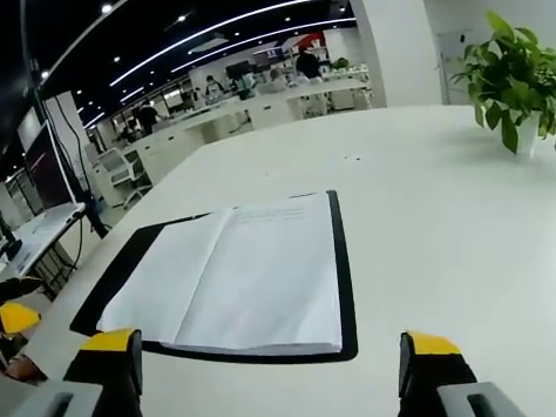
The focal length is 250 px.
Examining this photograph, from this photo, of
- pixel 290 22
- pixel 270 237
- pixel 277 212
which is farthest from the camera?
pixel 290 22

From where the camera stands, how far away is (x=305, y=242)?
1.127ft

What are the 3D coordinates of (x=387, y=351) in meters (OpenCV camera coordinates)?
(0.105, 0.130, 0.186)

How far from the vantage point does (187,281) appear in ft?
1.105

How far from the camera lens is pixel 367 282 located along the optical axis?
0.867 feet

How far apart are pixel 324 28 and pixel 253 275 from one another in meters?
7.055

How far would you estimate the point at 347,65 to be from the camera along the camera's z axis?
484.4 cm

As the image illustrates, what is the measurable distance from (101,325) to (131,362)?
309 millimetres

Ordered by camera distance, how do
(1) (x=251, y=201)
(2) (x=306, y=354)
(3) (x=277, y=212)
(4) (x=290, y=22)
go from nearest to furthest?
(2) (x=306, y=354) < (3) (x=277, y=212) < (1) (x=251, y=201) < (4) (x=290, y=22)

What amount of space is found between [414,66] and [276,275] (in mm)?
2897

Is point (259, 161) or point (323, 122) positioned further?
point (323, 122)

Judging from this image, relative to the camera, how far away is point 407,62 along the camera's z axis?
210.6 cm

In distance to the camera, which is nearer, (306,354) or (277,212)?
(306,354)

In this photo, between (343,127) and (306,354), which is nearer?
(306,354)

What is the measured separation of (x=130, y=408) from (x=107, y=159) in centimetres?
360.9

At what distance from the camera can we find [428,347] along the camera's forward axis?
0.349ft

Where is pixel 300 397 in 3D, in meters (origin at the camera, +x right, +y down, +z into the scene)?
(0.023, 0.165, 0.171)

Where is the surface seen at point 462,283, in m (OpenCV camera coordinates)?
(0.213, 0.080, 0.215)

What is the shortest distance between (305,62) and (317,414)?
4.778 metres

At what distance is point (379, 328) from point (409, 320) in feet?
0.111

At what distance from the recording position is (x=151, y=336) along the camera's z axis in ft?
0.843

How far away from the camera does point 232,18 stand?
3.911 meters

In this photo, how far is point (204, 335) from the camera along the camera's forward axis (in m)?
0.243
